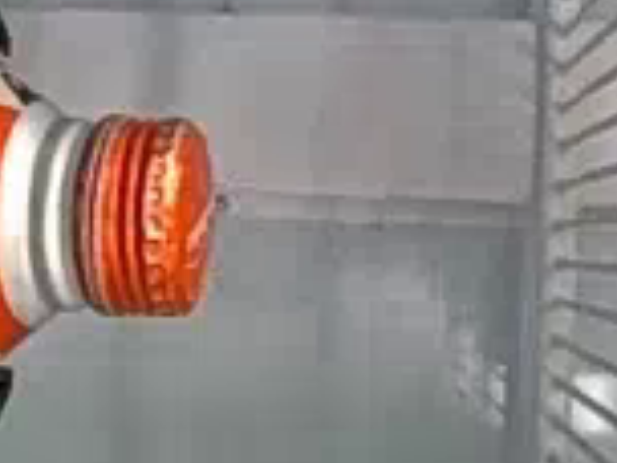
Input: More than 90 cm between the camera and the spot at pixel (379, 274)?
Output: no
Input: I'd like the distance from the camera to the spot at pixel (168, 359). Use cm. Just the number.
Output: 41.4
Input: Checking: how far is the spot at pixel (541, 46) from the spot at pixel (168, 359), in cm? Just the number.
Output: 22.4
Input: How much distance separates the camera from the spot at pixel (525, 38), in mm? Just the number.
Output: 401
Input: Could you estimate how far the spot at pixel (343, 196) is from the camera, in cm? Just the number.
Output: 41.0
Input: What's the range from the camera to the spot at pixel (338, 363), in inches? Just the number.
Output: 16.2
